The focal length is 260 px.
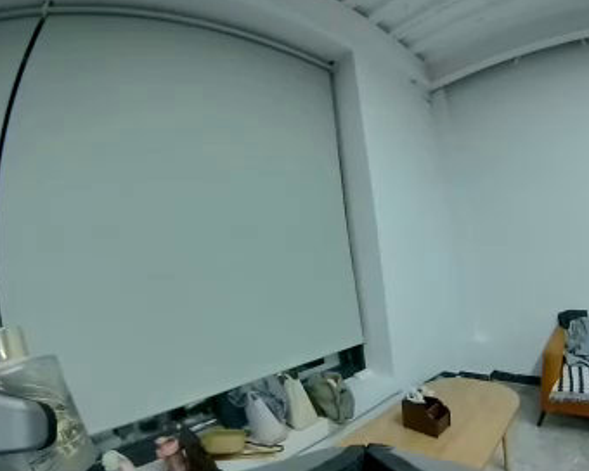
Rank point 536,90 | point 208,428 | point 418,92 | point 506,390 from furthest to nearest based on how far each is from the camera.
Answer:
point 418,92
point 536,90
point 208,428
point 506,390

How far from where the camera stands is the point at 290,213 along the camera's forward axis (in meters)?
1.46

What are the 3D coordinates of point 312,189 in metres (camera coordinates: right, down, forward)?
(0.100, -0.268, 1.578)

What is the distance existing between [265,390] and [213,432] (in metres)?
0.34

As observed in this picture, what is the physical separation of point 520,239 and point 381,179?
4.037 ft

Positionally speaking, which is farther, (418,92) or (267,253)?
(418,92)

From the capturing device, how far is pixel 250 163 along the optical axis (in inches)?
55.41

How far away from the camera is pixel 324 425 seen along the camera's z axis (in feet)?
3.40

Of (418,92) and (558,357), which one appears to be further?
(418,92)

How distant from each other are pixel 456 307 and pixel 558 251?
950 mm

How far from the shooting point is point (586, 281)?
3.671 ft

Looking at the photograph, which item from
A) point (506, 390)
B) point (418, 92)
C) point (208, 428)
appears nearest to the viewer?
point (506, 390)

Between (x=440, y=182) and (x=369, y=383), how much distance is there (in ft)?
5.72

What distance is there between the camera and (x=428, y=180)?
6.351 ft

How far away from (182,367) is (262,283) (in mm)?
527

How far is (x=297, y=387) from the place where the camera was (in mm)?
1048

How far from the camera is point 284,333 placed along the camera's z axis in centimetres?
128.8

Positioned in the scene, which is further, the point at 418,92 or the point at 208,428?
the point at 418,92

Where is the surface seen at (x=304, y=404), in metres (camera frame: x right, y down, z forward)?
(0.009, 0.752, 1.032)

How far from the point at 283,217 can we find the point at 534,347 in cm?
213.0

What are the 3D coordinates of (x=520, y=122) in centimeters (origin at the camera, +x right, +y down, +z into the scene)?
(169.5, -105.7, 163.0)

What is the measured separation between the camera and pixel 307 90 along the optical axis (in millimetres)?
1722

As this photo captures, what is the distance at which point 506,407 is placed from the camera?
0.65m
